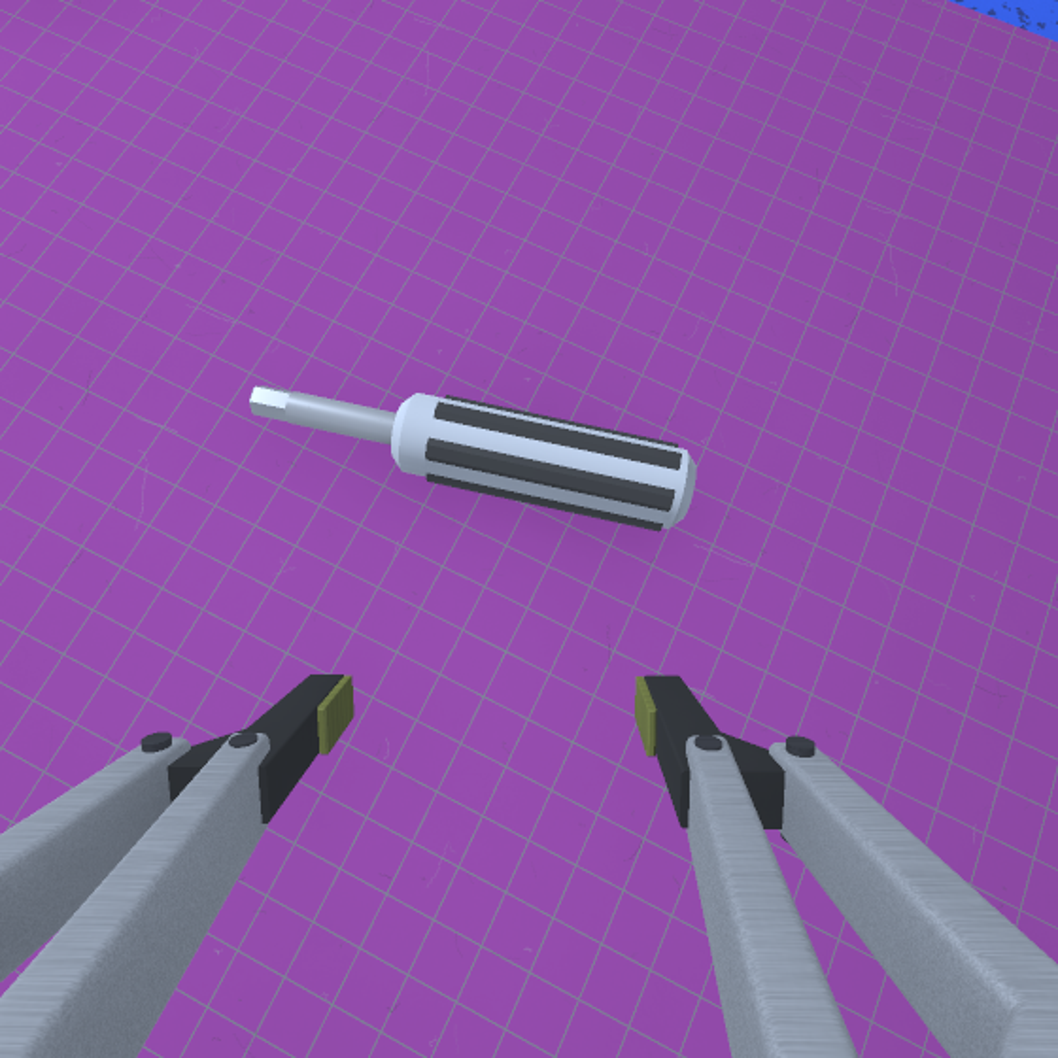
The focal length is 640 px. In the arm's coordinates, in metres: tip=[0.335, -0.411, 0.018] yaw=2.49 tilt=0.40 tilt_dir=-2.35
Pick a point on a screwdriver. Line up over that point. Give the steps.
Screwdriver: at (511, 454)
Where the gripper would land: (495, 695)
Offset right in the image ~ 0.003 m
Offset up in the image ~ 0.057 m
Image right, in the arm's axes = (cos(yaw), sin(yaw)) = (cos(2.49), sin(2.49)) = (-0.795, 0.606)
Image up, in the arm's axes = (-sin(yaw), cos(yaw)) = (-0.606, -0.795)
Move = offset right * image right + offset up * image up = 0.003 * (-0.795, 0.606) + 0.057 * (-0.606, -0.795) = (-0.037, -0.043) m
Goal = tip + move = (0.335, -0.411) + (-0.037, -0.043) = (0.298, -0.454) m
Length of the move = sqrt((-0.037)**2 + (-0.043)**2) = 0.057 m
Lined up to begin with (within 0.02 m)? 0.057 >= 0.02, so no
